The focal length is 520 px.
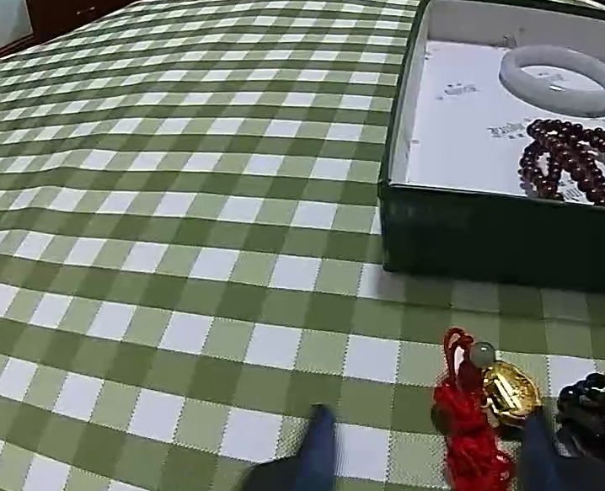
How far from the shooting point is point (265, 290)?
16.4cm

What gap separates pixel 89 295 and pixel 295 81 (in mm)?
159

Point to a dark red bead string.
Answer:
[587, 162]

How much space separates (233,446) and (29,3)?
6.783 feet

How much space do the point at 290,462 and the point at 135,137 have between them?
7.78 inches

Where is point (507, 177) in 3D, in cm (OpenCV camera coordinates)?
(7.9, -2.8, 19.2)

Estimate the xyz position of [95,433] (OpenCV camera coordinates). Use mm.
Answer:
(-62, 50, 134)

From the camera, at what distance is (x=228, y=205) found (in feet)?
0.650

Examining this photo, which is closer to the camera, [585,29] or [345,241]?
[345,241]

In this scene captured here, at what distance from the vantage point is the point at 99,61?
0.343 metres

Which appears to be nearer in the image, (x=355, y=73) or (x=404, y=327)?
(x=404, y=327)

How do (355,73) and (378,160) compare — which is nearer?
(378,160)

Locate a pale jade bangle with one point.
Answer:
[562, 80]

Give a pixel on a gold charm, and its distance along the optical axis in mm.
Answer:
(511, 391), 121 mm

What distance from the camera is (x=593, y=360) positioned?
0.130 m

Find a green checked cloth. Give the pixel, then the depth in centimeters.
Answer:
(94, 272), 18.1 centimeters

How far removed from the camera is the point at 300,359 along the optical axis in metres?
0.144

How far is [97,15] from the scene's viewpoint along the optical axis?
1795mm

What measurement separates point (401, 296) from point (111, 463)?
9.9 centimetres

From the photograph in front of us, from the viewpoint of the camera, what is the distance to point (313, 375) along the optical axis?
140 mm

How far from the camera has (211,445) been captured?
5.03 inches
